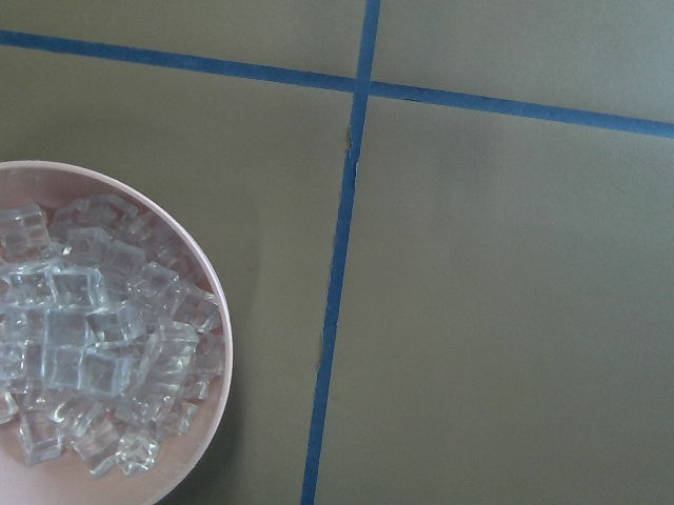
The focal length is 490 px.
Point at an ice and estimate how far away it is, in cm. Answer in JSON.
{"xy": [40, 441], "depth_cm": 30.1}
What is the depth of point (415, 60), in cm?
34.5
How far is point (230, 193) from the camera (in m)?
0.347
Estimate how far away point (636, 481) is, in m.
0.368
